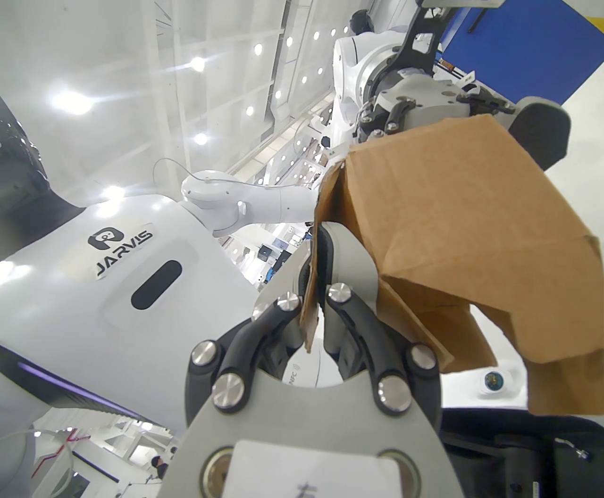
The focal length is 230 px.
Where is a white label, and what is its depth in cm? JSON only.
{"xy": [261, 469], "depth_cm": 4.6}
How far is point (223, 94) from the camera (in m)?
4.422
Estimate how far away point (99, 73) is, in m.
2.688
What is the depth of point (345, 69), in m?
0.267
